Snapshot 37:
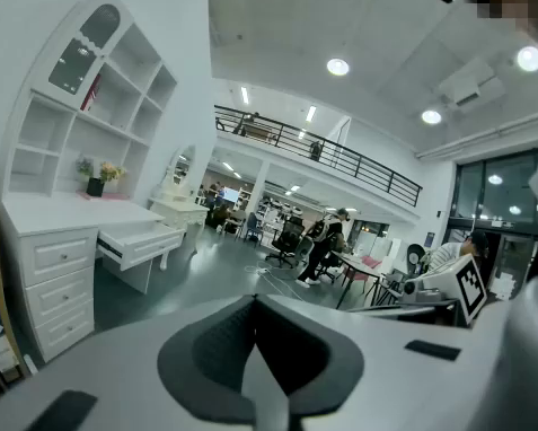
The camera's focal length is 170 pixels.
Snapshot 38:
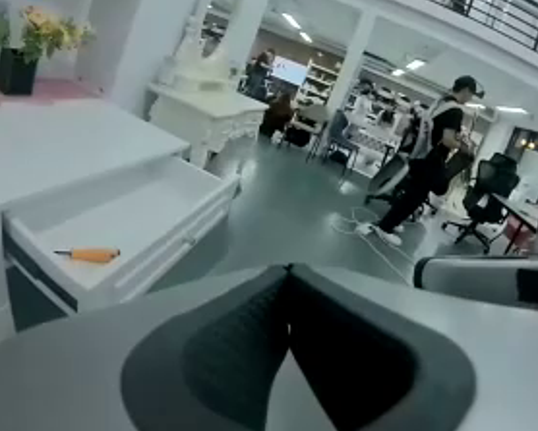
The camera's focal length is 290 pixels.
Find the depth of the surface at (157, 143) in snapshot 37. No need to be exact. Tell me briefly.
5 feet, roughly.

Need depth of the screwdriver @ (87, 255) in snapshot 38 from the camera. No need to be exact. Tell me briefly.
Somewhere near 2 feet.

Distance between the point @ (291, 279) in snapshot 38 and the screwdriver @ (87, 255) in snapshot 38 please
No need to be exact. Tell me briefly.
Just about 2 feet.

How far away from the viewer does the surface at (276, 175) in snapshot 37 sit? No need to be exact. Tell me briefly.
Close to 19 feet.

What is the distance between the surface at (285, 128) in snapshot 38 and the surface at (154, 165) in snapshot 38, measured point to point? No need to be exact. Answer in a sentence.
They're about 12 feet apart.

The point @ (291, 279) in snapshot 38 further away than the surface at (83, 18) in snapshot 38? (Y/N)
N.

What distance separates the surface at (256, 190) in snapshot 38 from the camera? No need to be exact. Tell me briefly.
Around 9 feet.

